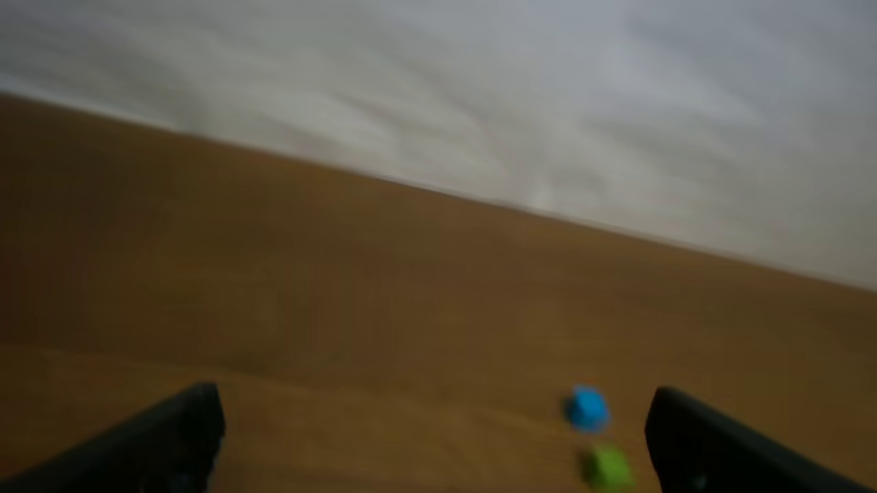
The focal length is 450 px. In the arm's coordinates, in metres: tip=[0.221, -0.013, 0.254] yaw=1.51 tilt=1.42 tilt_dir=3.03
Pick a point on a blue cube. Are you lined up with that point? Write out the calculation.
Blue cube: at (588, 406)
Spot straight below the gripper: below the image
Offset right in the image: about 0.209 m
Offset up in the image: about 0.202 m
Image right, in the arm's axes = (cos(yaw), sin(yaw)) = (cos(1.51), sin(1.51)) = (0.061, 0.998)
Image up, in the arm's axes = (-sin(yaw), cos(yaw)) = (-0.998, 0.061)
Move = offset right * image right + offset up * image up = 0.209 * (0.061, 0.998) + 0.202 * (-0.998, 0.061) = (-0.189, 0.221) m
Target = tip + move = (0.221, -0.013) + (-0.189, 0.221) = (0.032, 0.208) m
Length of the move = sqrt((-0.189)^2 + 0.221^2) = 0.291 m
Lined up (within 0.02 m)? 0.291 >= 0.02, so no
